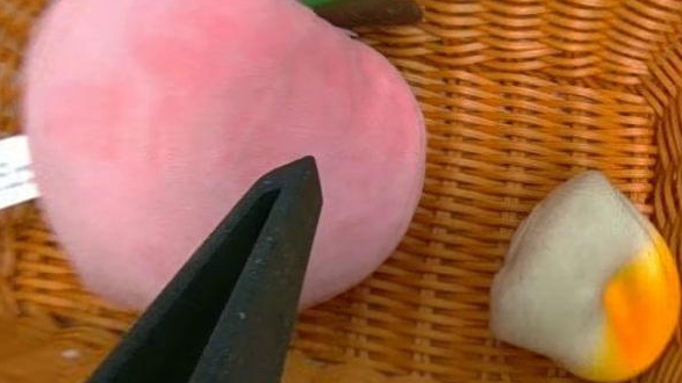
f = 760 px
* **viewer distance to the surface at [545, 369]:** 10.0 inches
* **closer to viewer the surface at [509, 181] vs the surface at [522, 290]:** the surface at [522, 290]
* **which nearer the surface at [510, 378] or the surface at [105, 196]:** the surface at [105, 196]
